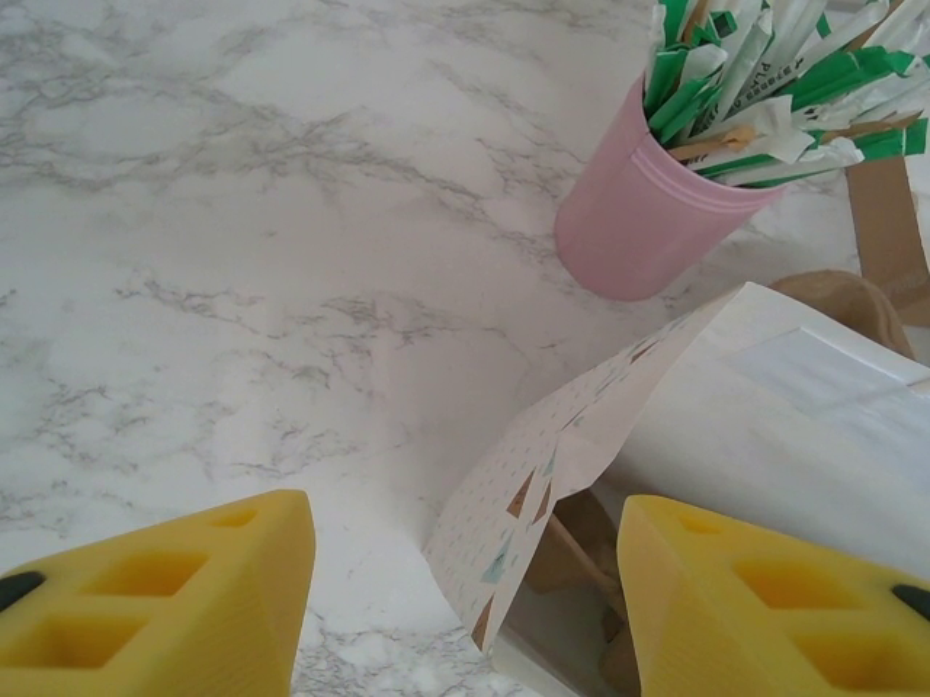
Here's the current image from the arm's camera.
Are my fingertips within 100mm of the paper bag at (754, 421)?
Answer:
no
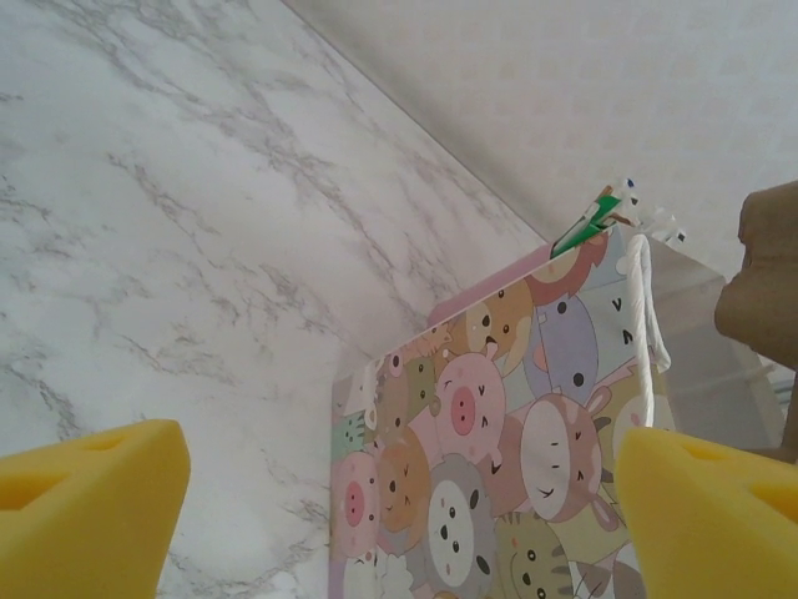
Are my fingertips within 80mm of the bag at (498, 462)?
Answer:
no
